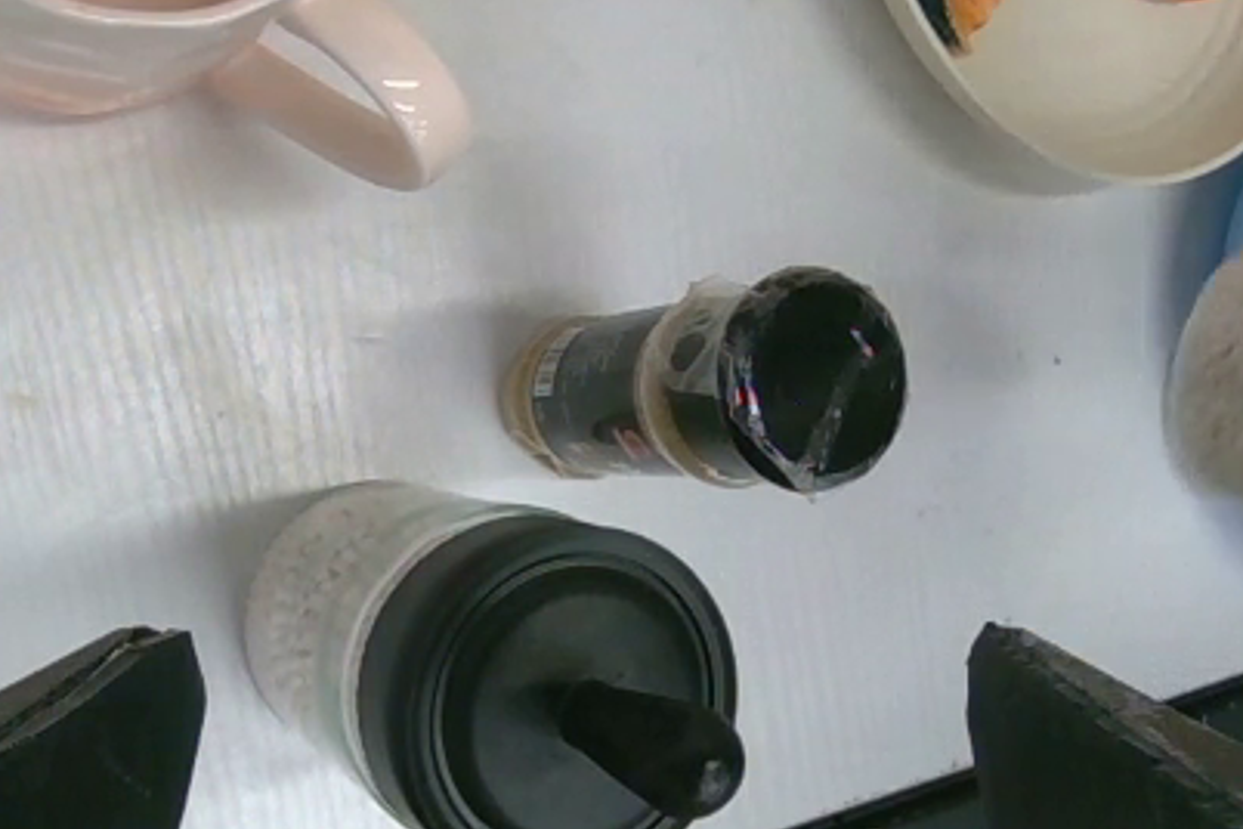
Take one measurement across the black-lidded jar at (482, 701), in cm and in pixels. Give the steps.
Actual span ≈ 5.7 cm
Opposite edges: (405, 825), (592, 526)
Span in the image = √((592 - 405)² + (825 - 526)²) = 353 px
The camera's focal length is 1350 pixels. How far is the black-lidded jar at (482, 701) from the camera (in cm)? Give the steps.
Depth = focal length × actual span / span in the image = 1350 × 5.7 / 353 = 21.8 cm
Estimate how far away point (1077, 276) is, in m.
0.41
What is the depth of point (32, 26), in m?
0.21
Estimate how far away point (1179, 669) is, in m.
0.45
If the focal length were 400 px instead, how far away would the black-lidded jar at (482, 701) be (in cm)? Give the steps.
Depth = focal length × actual span / span in the image = 400 × 5.7 / 353 = 6.5 cm
